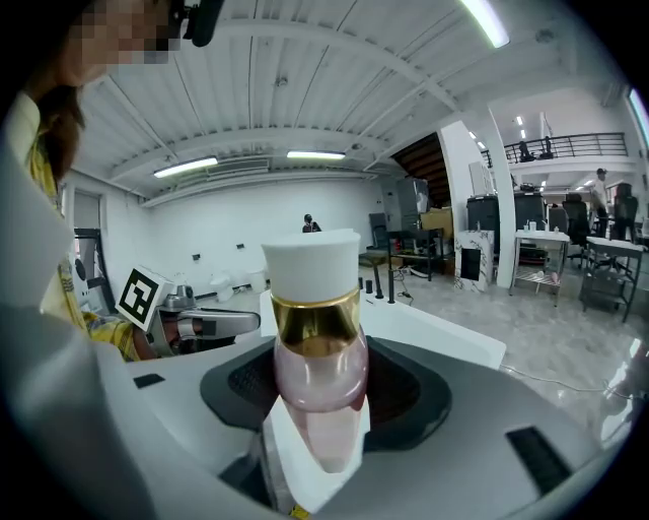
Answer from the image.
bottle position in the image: (x=316, y=376)
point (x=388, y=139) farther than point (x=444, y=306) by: 1.20 m
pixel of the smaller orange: no smaller orange in this image
